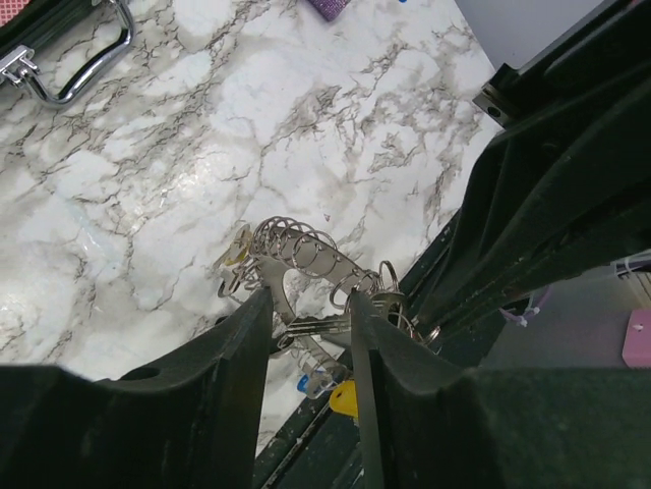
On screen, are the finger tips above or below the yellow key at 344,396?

Above.

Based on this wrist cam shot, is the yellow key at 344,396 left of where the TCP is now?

No.

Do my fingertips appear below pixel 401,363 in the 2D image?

No.

